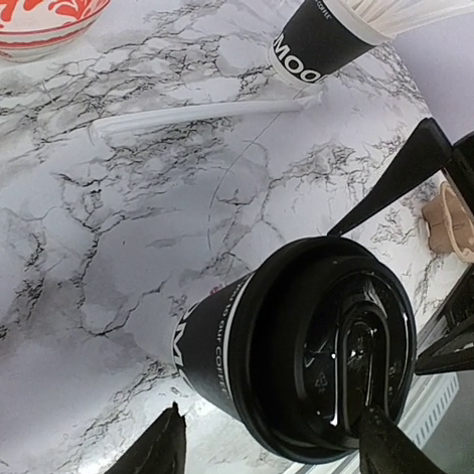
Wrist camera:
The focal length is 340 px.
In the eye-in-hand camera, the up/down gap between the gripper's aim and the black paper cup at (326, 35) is 14.9 cm up.
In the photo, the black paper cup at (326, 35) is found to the right of the gripper.
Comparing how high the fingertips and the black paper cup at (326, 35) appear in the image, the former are lower.
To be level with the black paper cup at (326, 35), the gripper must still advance 24.4 cm.
